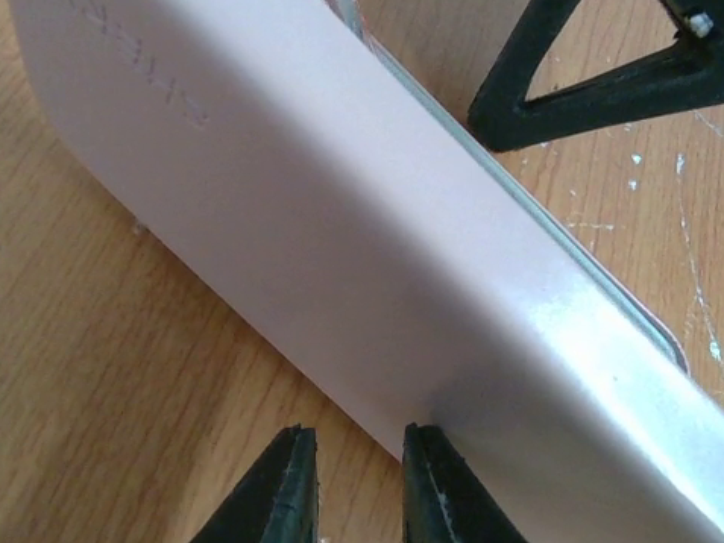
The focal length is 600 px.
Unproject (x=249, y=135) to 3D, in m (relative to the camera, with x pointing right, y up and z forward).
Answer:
(-0.013, 0.015, 0.065)

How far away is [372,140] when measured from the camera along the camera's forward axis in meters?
0.062

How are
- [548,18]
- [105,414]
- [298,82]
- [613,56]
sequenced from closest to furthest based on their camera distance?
1. [298,82]
2. [105,414]
3. [548,18]
4. [613,56]

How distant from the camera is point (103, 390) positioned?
11.8 centimetres

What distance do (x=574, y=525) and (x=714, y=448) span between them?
2.5 centimetres

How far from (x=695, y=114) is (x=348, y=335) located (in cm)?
22.1

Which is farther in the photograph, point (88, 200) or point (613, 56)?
point (613, 56)

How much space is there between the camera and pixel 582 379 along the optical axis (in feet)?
0.212

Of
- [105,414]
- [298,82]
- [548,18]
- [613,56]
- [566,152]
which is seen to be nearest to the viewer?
[298,82]

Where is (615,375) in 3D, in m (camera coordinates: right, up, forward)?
(0.028, -0.011, 0.066)

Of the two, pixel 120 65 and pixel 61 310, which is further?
pixel 61 310

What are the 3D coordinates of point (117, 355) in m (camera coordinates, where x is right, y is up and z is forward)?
(-0.050, -0.017, 0.121)

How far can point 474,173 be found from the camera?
66mm

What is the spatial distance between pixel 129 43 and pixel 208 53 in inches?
0.56

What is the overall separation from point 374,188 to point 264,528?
38mm

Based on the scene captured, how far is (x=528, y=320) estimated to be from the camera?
0.064 m

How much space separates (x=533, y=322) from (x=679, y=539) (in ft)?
0.103

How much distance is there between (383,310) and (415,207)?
0.019 meters

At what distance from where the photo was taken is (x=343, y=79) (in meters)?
0.062

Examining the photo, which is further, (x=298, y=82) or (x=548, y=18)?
(x=548, y=18)

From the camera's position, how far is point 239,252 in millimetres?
93

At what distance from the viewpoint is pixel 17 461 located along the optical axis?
0.108 meters

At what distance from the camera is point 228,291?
0.371ft
